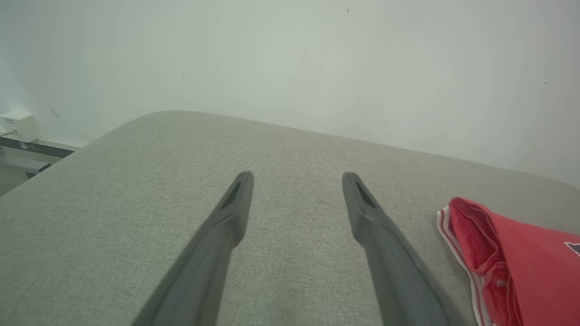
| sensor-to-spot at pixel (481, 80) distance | 572 millimetres |
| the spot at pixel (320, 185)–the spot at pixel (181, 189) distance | 171 millimetres |
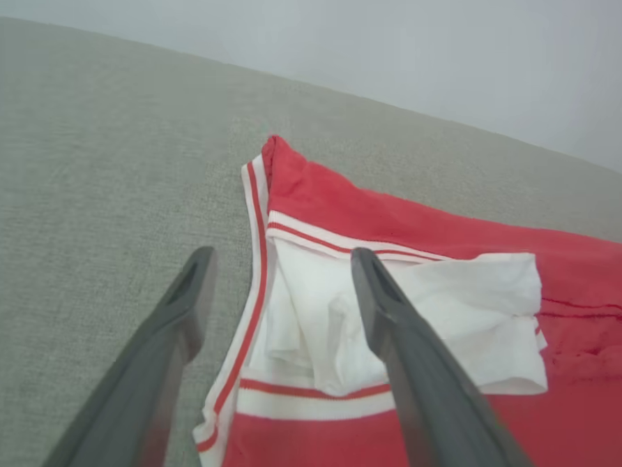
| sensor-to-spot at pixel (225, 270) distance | 175 millimetres |
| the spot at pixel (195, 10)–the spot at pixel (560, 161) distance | 552 millimetres |
